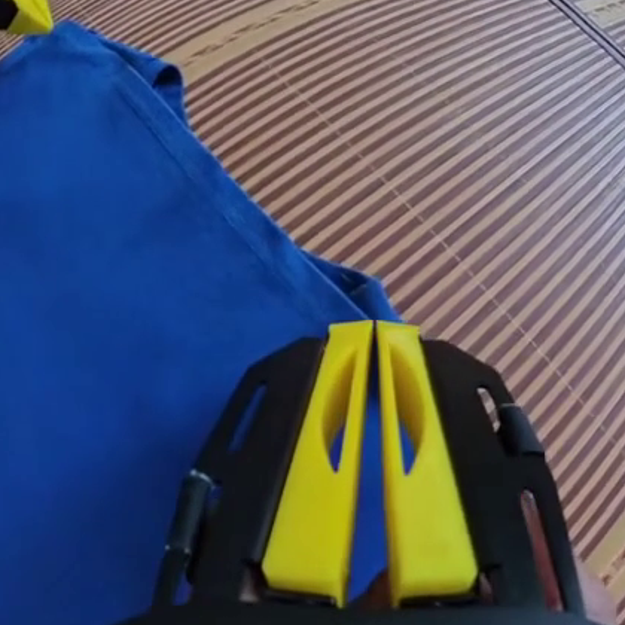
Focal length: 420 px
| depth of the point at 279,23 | 37.1 cm |
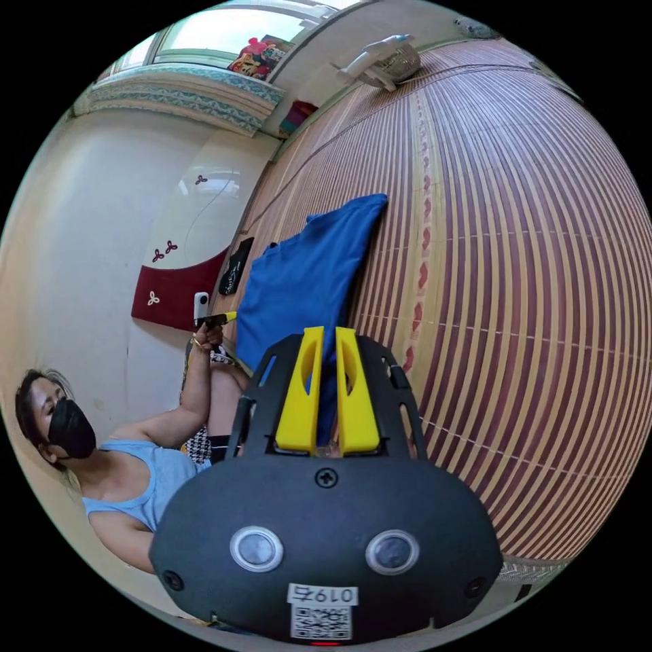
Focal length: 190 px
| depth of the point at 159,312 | 130.6 cm |
